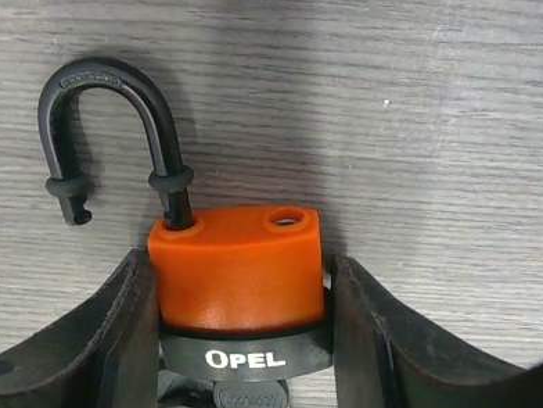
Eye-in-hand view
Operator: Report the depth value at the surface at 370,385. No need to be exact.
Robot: 9 centimetres
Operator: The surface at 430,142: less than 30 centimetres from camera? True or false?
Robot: true
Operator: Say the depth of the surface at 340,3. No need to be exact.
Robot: 11 centimetres
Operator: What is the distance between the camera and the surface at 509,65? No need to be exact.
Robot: 12 centimetres
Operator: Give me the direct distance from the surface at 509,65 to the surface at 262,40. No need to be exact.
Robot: 6 centimetres
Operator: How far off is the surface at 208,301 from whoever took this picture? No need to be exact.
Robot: 13 centimetres
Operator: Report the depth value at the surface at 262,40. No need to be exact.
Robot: 12 centimetres
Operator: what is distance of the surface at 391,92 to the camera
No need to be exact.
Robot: 13 centimetres
